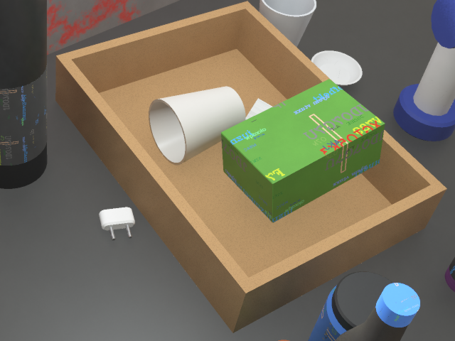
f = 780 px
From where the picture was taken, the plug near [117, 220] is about 88.5 centimeters away.
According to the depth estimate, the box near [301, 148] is 86.6 centimeters from the camera.
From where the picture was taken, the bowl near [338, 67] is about 116.3 centimeters away.
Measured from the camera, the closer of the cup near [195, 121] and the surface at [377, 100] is the cup near [195, 121].
